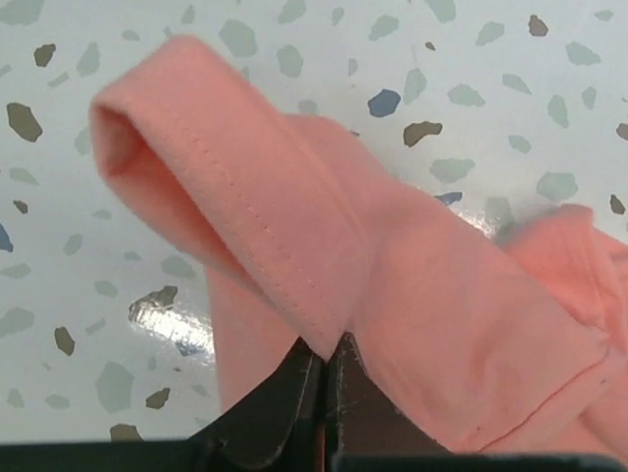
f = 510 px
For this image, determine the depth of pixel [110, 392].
0.247 m
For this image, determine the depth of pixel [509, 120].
0.236 m
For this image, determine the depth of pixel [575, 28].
0.235 m
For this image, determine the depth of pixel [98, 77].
0.252 m
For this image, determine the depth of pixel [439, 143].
0.239 m
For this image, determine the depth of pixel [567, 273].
0.217 m
